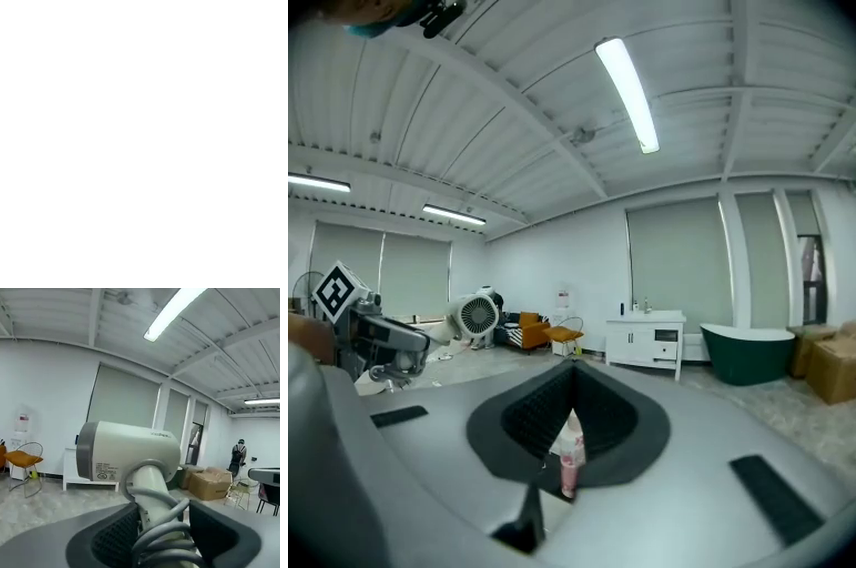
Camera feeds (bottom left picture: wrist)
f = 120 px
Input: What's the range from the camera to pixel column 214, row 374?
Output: ~2.54 m
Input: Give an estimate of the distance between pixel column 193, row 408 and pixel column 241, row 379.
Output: ~1.48 m
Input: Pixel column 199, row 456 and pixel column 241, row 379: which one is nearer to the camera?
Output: pixel column 241, row 379
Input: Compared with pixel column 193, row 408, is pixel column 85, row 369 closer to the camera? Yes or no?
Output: yes
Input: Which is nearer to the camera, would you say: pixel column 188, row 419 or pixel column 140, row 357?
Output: pixel column 140, row 357
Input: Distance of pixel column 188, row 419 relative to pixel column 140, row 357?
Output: ~2.04 m
